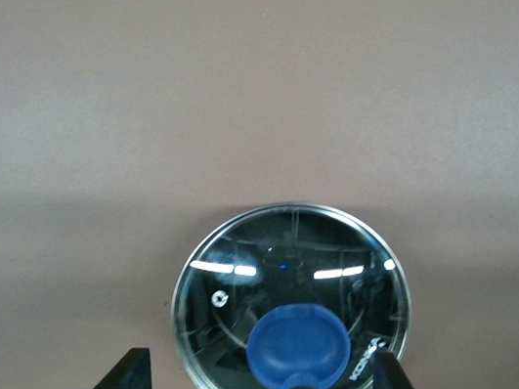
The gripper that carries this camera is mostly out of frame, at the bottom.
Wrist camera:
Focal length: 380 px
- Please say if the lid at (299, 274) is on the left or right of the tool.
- From the hand's current position, the lid at (299, 274) is to the right.
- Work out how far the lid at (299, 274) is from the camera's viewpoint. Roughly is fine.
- The camera sees the lid at (299, 274) at a depth of 267 millimeters.
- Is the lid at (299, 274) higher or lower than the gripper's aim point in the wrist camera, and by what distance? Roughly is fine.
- Aligning the fingers with the lid at (299, 274), as seen in the wrist camera, takes a vertical move of 22 millimeters up.
